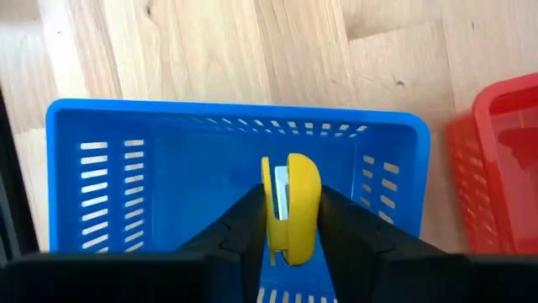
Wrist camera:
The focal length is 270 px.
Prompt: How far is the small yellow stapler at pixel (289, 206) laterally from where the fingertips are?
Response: For the small yellow stapler at pixel (289, 206): 0.3 cm to the left.

